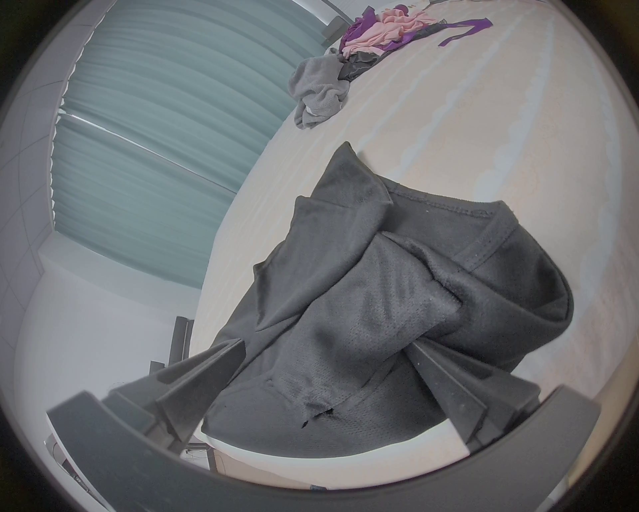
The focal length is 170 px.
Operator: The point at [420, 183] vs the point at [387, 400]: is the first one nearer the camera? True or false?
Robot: false
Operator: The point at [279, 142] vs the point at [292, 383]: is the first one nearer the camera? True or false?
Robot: false
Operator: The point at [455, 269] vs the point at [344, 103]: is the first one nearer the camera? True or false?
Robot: true
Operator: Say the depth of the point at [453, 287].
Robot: 67 mm
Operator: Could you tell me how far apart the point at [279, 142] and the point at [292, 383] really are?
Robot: 807 mm
